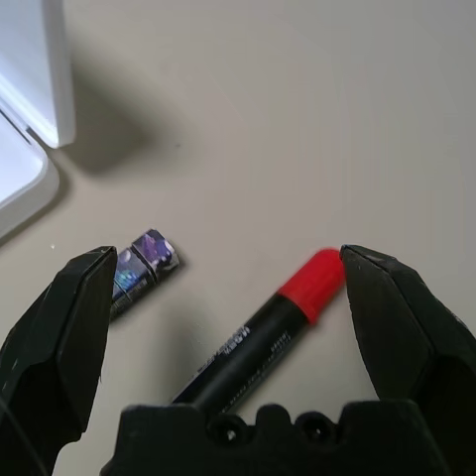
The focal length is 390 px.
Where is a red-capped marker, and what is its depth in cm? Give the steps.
Position in the image: (236, 369)
Endpoints: (249, 320), (283, 354)
Apparent size = √((283 − 249)² + (354 − 320)²) = 48 px
Real size ≈ 1.8 cm
Depth = focal length × real size ÷ apparent size = 390 × 1.8 ÷ 48 = 14.6 cm
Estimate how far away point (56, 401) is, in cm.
8.1
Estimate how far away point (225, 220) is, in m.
0.181
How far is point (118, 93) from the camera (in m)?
0.225
